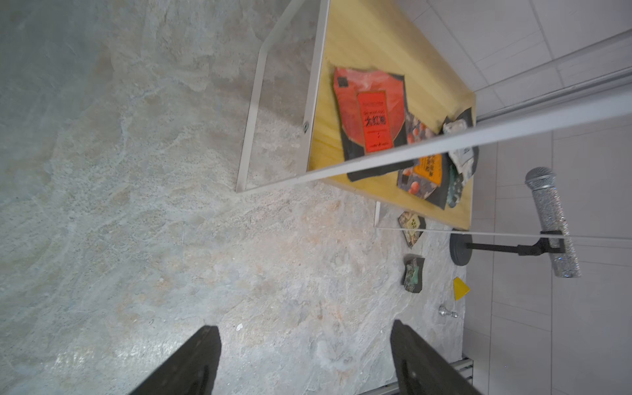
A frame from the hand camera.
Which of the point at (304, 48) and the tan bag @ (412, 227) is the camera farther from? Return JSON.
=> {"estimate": "tan bag @ (412, 227)"}
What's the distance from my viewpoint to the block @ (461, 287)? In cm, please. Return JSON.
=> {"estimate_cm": 61}
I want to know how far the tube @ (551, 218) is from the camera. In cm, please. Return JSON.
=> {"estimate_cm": 47}
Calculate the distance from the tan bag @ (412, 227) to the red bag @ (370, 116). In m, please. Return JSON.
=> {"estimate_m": 0.38}
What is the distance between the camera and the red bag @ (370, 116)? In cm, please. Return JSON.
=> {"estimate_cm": 19}
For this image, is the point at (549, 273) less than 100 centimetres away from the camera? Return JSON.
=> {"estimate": true}
